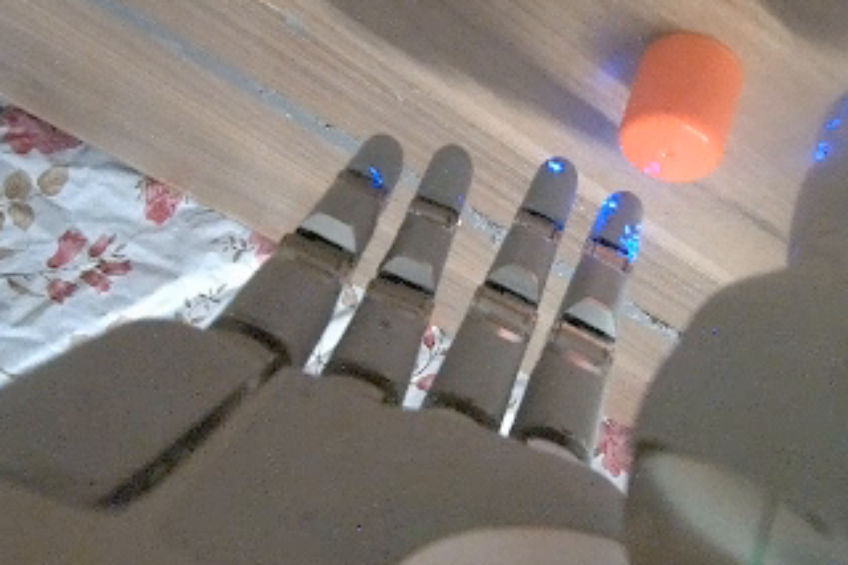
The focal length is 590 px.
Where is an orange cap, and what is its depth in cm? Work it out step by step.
Pixel: (677, 104)
Edges: (633, 94), (735, 121)
Apparent span = sqrt((735 - 633)^2 + (121 - 94)^2) = 106 px
Actual span: about 2.6 cm
Depth = focal length * actual span / apparent span = 590 * 2.6 / 106 = 14.5 cm
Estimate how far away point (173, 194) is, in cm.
48.0
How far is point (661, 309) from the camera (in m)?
0.311
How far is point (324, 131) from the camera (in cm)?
27.6
